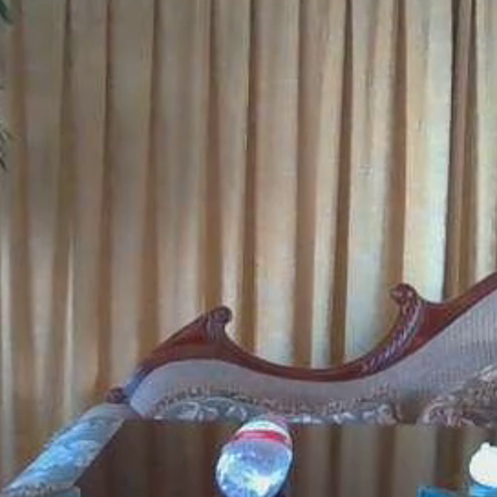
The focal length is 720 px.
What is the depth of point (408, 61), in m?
2.653
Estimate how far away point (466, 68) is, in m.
2.666
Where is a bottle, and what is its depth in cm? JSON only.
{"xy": [254, 461], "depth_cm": 69.8}
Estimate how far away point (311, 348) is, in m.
2.766
